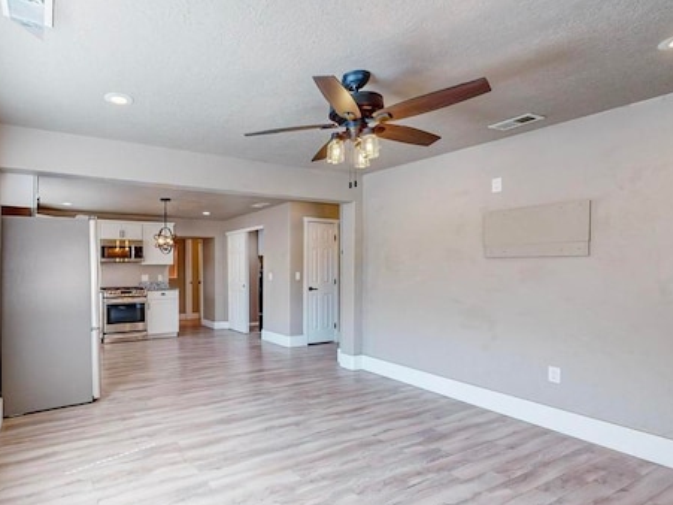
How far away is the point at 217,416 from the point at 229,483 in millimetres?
1244

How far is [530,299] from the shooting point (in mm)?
3967

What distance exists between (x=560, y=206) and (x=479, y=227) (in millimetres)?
767

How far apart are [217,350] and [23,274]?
3596 millimetres

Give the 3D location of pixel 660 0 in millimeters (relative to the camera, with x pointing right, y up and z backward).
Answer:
(1410, 1100, -2106)

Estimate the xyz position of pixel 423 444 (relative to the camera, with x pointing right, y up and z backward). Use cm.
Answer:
(64, -145, -334)

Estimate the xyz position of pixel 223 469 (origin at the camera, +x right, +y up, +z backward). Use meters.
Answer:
(-0.75, -1.43, -2.78)

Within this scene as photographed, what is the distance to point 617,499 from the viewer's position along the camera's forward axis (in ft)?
8.65

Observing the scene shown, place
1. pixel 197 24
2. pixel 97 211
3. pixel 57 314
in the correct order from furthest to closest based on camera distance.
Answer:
pixel 97 211 → pixel 57 314 → pixel 197 24

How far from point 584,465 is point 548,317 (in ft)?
3.85

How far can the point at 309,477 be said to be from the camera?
108 inches

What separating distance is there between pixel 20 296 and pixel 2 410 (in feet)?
3.19

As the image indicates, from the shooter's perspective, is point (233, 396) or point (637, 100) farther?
point (233, 396)

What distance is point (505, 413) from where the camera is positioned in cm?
407

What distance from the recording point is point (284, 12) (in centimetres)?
206

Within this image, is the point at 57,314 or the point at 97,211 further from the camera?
the point at 97,211

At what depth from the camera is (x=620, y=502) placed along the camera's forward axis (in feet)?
8.55

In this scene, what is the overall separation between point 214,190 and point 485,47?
2.91 meters

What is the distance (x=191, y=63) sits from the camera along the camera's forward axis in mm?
2496

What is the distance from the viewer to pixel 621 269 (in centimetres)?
342

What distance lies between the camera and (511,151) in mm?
4148

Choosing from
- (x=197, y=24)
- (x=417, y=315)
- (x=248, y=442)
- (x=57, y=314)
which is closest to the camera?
(x=197, y=24)

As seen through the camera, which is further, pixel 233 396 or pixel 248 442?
pixel 233 396
